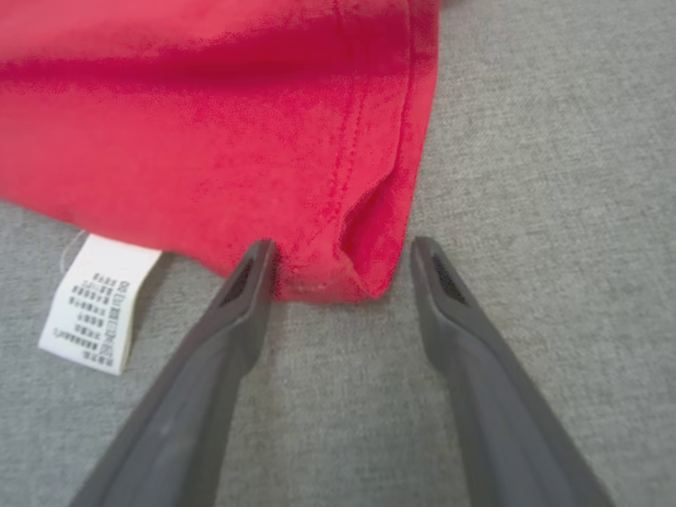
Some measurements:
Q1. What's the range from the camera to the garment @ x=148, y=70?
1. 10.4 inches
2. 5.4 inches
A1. 2.

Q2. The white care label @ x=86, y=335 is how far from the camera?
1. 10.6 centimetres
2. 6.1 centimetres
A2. 1.

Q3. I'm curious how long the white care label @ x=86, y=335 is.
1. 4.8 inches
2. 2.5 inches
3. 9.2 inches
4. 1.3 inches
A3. 4.

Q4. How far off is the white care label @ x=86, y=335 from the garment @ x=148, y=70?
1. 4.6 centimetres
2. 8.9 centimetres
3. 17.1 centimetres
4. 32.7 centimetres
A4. 2.

